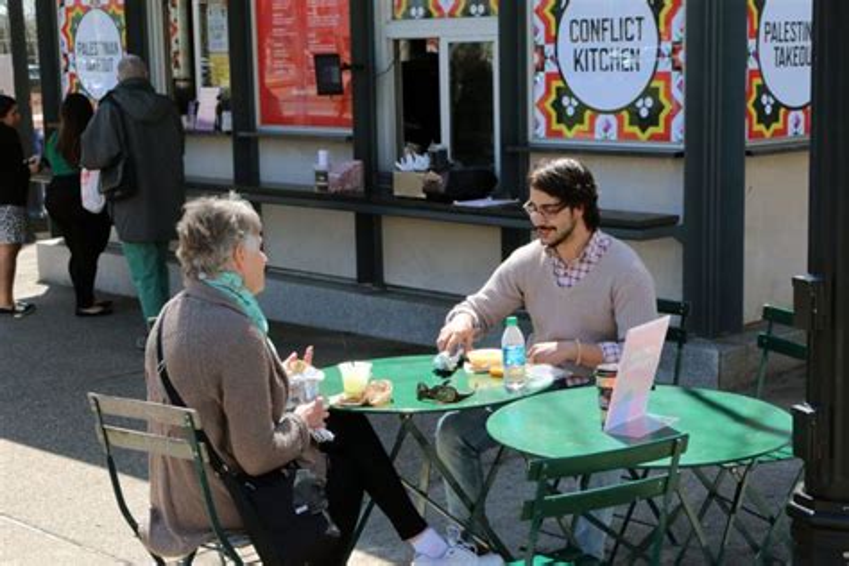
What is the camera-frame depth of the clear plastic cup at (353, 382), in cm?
446.1
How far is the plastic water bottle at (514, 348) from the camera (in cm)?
464.8
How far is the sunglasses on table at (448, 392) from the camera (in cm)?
447.3
